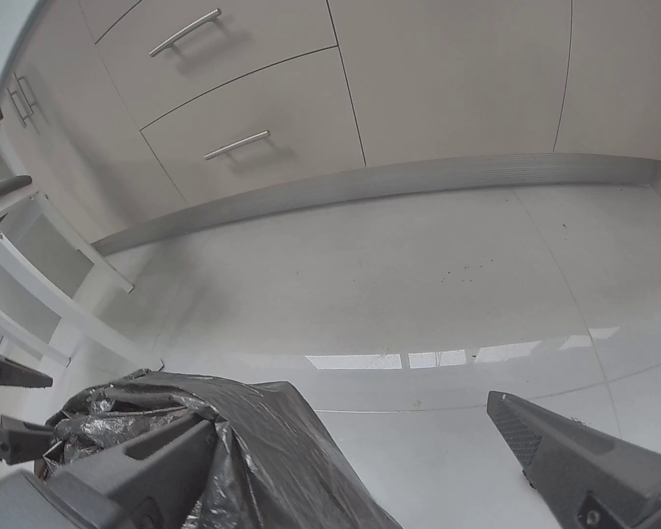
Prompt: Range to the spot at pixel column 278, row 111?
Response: 40.6 cm

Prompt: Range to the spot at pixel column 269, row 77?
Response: 36.1 cm

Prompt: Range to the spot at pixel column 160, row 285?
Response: 62.6 cm

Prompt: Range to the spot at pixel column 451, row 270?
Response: 38.9 cm

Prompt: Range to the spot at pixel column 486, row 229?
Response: 42.3 cm

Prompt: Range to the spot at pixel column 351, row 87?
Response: 35.9 cm

